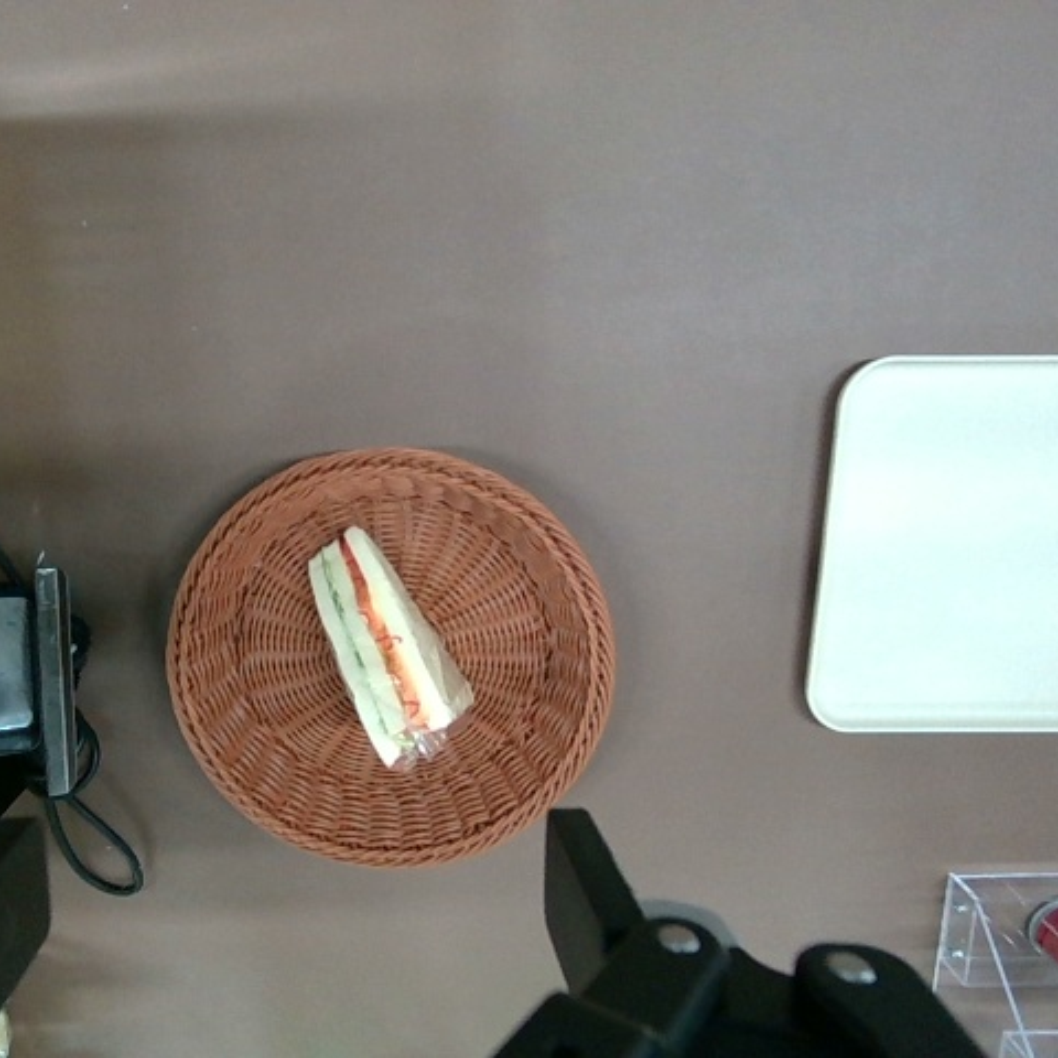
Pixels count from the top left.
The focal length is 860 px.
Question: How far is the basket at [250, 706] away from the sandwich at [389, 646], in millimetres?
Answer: roughly 149 mm

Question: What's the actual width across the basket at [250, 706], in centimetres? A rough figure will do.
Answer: roughly 29 cm

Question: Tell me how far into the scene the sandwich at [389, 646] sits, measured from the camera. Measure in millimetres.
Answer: roughly 514 mm

